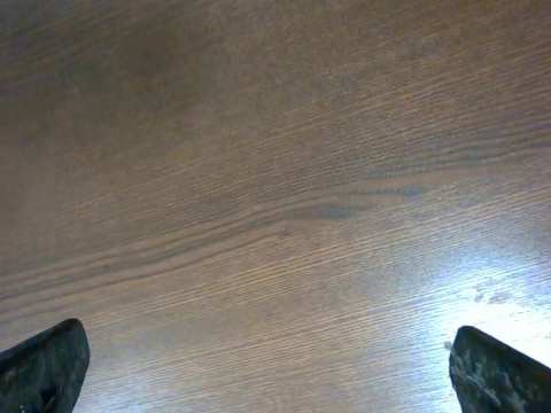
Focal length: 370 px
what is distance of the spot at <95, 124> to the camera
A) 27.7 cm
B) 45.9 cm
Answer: A
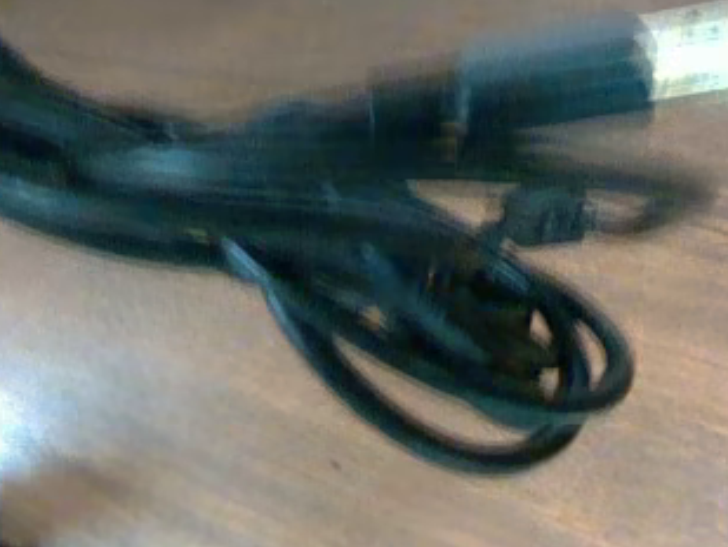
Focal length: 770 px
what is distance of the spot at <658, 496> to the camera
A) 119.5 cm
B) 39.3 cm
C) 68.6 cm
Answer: B
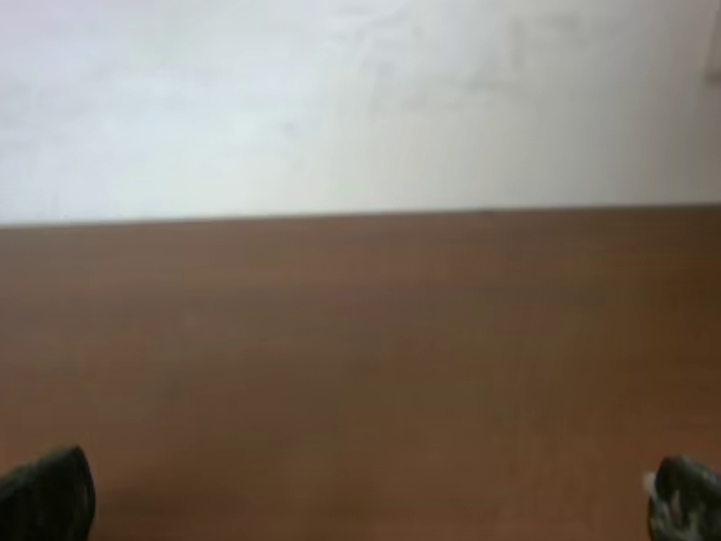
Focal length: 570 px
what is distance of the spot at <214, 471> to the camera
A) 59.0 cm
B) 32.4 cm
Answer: B
